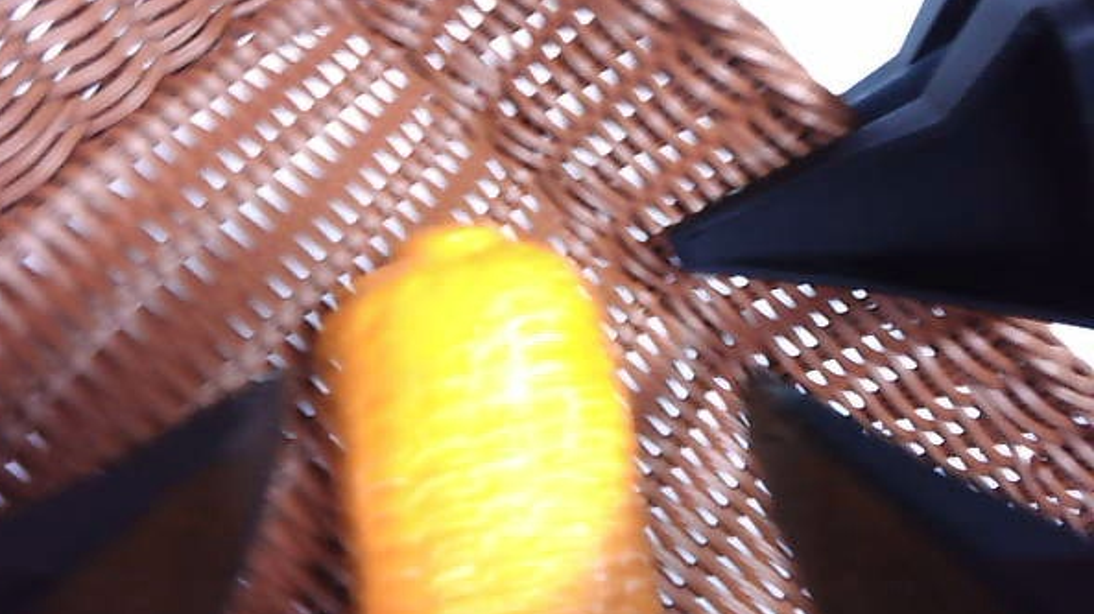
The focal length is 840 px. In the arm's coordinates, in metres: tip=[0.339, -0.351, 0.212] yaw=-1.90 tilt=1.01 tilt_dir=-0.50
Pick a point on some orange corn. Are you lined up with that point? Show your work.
Orange corn: pixel (487, 485)
Where the gripper would land, going straight down: (468, 474)
Offset right in the picture ~ 0.004 m
Offset up in the picture ~ -0.002 m
Picture right, in the arm's axes = (cos(yaw), sin(yaw)) = (cos(-1.90), sin(-1.90)) = (-0.323, -0.946)
Picture up, in the arm's axes = (-sin(yaw), cos(yaw)) = (0.946, -0.323)
Move = offset right * picture right + offset up * picture up = 0.004 * (-0.323, -0.946) + (-0.002) * (0.946, -0.323) = (-0.003, -0.003) m
Target = tip + move = (0.339, -0.351) + (-0.003, -0.003) = (0.336, -0.354) m
Distance to move = sqrt((-0.003)**2 + (-0.003)**2) = 0.004 m
Lined up (within 0.02 m)? 0.004 < 0.02, so yes
